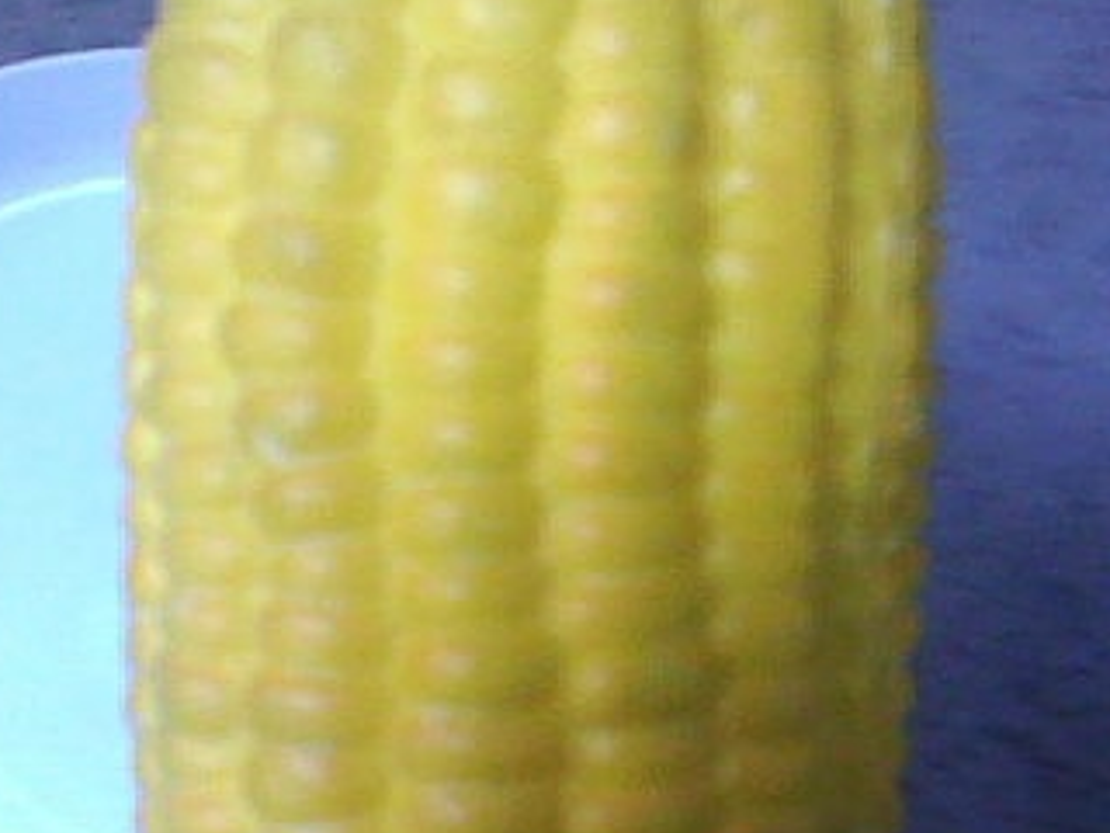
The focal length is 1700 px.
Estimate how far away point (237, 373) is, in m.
0.083
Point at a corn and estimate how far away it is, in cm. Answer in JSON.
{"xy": [539, 161], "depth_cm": 7.9}
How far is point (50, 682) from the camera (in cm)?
27.3
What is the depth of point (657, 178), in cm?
8.0
